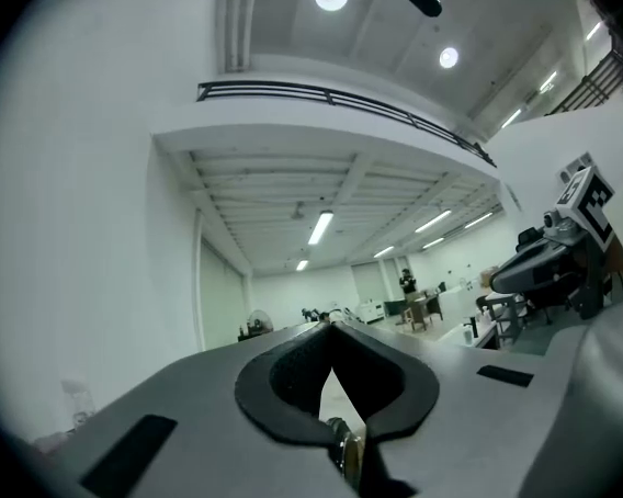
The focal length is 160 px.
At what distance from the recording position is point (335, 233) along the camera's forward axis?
3.981 meters

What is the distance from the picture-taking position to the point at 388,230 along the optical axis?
4.110 meters

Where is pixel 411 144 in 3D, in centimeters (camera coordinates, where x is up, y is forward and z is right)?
(112.7, 139.5, 105.9)

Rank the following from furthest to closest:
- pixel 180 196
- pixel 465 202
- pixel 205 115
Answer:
pixel 465 202 → pixel 180 196 → pixel 205 115

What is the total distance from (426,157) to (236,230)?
128.93 inches

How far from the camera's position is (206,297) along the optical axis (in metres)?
2.266

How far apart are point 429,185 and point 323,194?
82.82 inches

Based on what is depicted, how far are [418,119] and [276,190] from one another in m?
2.850

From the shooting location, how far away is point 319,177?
2.091 meters

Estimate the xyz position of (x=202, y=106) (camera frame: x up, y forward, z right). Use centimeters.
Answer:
(117.7, 100.8, -95.9)

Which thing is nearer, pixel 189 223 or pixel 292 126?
pixel 292 126

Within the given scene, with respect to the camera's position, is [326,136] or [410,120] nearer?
[326,136]

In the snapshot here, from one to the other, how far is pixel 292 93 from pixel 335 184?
1357mm

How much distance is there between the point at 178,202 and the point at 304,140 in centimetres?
138.9

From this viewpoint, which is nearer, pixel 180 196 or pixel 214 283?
pixel 180 196

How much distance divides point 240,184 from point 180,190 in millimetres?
729

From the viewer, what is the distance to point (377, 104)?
1.908 meters

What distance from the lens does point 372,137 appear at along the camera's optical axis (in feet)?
4.227

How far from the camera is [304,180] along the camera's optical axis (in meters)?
2.112

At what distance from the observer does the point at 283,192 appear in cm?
228.5

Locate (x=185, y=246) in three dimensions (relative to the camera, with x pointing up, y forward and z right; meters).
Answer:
(0.017, 1.619, -1.380)

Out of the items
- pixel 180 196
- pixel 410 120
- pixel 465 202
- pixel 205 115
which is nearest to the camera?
pixel 205 115

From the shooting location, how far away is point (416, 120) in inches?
83.42
